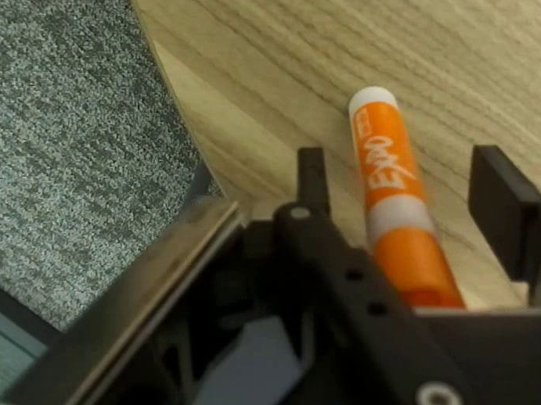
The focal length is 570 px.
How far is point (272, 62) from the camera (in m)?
0.205
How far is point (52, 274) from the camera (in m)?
1.161
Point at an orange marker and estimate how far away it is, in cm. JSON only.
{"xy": [386, 155], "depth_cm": 17.1}
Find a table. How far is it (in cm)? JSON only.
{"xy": [507, 37], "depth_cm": 19.8}
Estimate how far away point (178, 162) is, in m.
1.064
